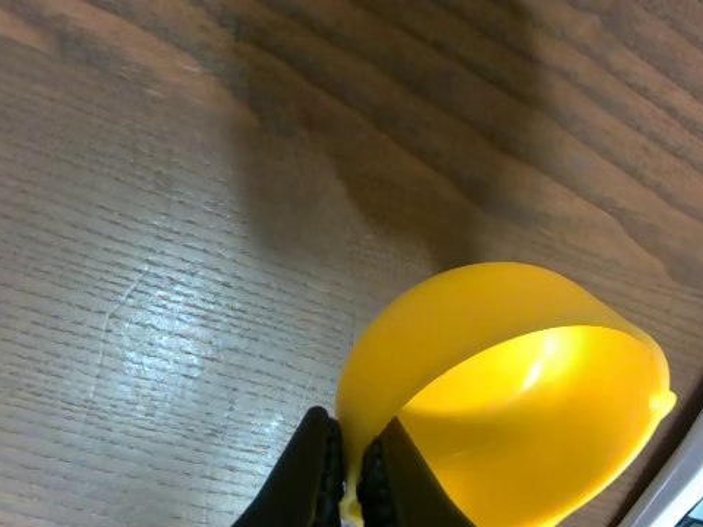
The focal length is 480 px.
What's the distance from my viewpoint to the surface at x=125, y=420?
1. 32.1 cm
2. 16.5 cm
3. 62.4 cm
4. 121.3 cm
2

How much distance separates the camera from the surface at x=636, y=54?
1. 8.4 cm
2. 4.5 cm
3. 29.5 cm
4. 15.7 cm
4

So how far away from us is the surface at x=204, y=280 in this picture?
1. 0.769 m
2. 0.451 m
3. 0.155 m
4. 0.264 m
3

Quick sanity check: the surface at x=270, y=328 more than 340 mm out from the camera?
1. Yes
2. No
2

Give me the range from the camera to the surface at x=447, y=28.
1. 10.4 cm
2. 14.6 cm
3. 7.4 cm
2

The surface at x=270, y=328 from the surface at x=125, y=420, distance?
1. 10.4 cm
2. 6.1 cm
2

